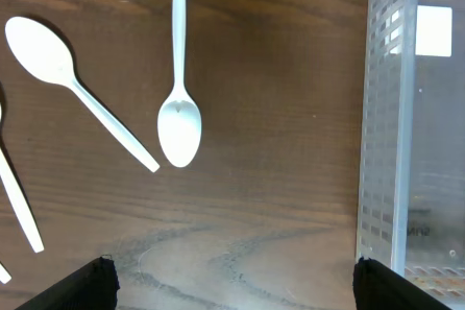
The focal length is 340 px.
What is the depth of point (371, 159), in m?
0.29
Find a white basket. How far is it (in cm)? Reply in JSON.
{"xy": [460, 215], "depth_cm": 30.8}
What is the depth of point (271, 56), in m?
0.30
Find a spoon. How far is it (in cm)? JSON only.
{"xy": [43, 53], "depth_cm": 28.4}
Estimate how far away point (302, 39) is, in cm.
30.1
